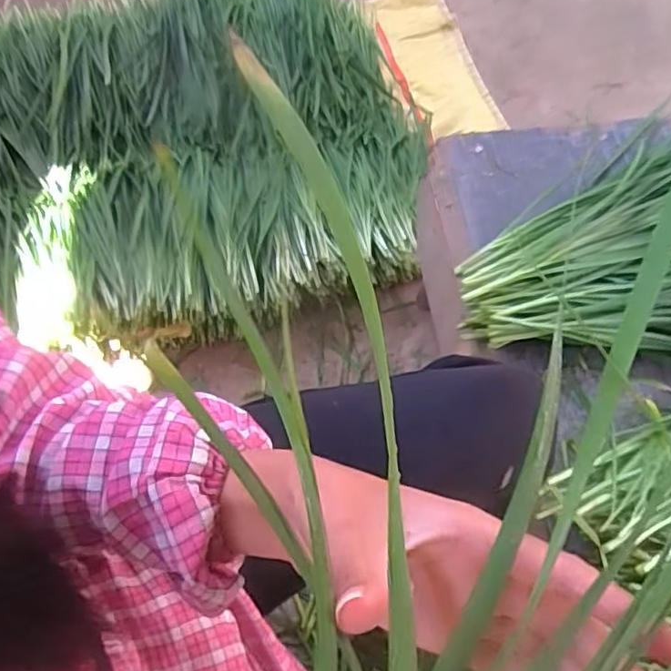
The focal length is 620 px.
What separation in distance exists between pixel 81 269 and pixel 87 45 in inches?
19.45

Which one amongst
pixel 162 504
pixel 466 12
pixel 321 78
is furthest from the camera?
pixel 466 12

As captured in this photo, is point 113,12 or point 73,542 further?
point 113,12

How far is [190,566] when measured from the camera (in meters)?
0.24

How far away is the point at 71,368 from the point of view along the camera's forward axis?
0.33 metres

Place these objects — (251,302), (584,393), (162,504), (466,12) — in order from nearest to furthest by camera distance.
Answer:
(162,504) < (584,393) < (251,302) < (466,12)

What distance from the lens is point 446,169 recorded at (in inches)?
28.16

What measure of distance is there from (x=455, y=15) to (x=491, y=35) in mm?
94

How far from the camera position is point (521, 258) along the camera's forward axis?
59.8 cm

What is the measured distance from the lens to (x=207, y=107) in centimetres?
101.6

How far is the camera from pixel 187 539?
24.4 cm

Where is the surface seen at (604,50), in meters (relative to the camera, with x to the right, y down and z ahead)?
(0.538, -0.571, 1.245)

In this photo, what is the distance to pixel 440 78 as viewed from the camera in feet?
3.95

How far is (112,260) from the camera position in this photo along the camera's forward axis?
0.87 meters

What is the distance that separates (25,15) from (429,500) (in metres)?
1.26

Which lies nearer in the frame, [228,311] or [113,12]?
[228,311]

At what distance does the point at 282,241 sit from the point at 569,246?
415mm

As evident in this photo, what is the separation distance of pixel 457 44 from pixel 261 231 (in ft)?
2.17

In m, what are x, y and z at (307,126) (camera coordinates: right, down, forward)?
(-0.048, -0.351, 1.025)

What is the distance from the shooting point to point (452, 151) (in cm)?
72.6

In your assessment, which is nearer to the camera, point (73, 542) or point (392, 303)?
point (73, 542)

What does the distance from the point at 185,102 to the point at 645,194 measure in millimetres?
731

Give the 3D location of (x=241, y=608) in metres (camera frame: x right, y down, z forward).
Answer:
(-0.062, 0.181, 0.414)
